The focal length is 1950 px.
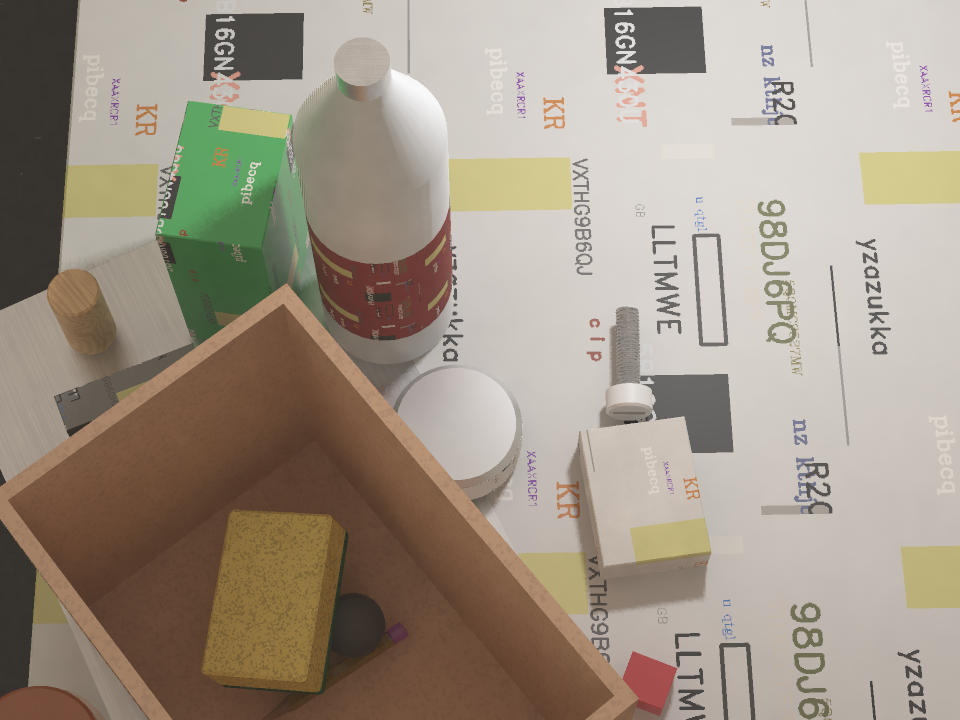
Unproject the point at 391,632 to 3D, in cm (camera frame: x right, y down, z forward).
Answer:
(-5.5, 17.0, 122.0)

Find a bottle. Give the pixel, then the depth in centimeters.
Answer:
(377, 205), 109.3 centimeters

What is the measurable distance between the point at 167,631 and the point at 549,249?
0.36 metres

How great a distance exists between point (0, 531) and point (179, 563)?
944 mm

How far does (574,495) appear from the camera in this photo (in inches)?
50.04

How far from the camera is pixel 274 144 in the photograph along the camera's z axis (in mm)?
1192

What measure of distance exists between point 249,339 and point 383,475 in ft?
0.41

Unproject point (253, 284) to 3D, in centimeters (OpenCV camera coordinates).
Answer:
(-14.1, -4.7, 121.5)

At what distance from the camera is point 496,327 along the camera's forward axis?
1317 mm

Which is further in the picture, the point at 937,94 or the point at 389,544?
the point at 937,94

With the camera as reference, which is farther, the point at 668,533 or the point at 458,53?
the point at 458,53

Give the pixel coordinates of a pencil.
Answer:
(340, 672)

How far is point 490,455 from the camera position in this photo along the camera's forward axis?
124.3 cm

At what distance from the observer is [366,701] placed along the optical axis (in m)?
1.21

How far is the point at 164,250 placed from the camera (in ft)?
3.90

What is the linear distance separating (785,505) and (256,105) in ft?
1.53

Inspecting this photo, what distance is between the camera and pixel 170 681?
3.999 ft

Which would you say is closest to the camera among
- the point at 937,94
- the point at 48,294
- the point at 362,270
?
the point at 362,270

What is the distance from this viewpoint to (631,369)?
1281 mm
